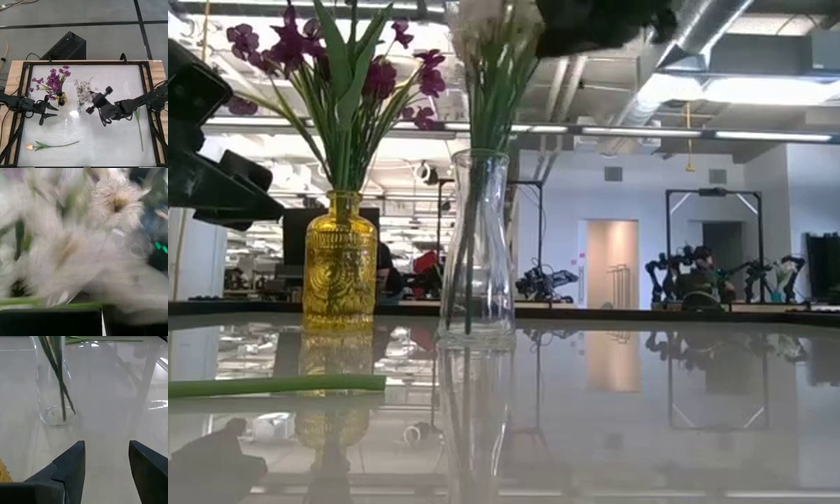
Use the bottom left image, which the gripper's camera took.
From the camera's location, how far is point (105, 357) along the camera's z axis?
460mm

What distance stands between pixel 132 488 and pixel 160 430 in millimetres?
109

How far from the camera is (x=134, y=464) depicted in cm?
9.3

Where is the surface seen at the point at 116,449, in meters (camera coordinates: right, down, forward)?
(0.045, 0.040, 0.227)

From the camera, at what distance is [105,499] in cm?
17.6

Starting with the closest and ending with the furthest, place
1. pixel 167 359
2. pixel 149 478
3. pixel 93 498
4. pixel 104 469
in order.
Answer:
pixel 149 478, pixel 93 498, pixel 104 469, pixel 167 359

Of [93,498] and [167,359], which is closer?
[93,498]

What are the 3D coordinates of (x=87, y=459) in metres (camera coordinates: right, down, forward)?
(0.005, 0.050, 0.216)

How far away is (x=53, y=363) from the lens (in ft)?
0.648

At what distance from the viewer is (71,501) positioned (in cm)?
6.9

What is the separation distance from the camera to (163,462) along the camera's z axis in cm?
7.2

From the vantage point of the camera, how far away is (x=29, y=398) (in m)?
0.321

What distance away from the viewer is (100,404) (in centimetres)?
30.4

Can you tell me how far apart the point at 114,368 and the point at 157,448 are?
0.835 feet

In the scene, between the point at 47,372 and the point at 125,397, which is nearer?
the point at 47,372

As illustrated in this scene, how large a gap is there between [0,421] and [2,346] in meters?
0.375

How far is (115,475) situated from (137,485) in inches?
4.43

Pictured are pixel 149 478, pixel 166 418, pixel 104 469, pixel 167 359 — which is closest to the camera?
pixel 149 478

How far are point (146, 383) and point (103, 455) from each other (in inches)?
8.42

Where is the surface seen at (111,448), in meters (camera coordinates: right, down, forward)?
(0.038, 0.039, 0.227)

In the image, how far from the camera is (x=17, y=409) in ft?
0.970

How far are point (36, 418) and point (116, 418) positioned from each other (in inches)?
5.13

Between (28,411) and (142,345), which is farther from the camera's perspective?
(142,345)
